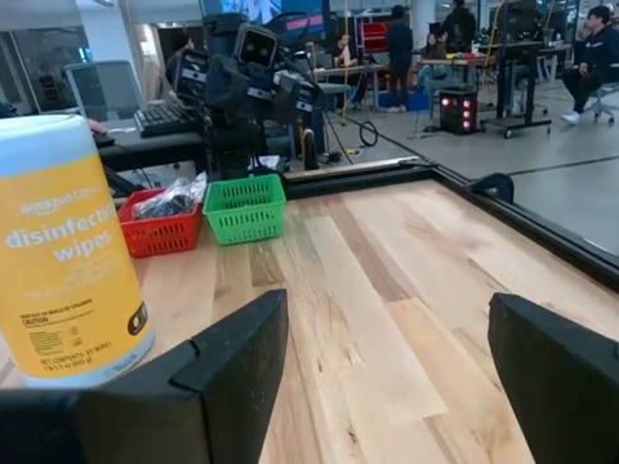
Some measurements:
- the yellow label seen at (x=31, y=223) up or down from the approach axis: down
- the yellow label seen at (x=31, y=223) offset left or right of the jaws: 0.236 m to the left
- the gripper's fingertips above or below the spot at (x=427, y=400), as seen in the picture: above
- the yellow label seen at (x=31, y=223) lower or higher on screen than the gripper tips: higher
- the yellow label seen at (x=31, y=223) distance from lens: 0.295 m
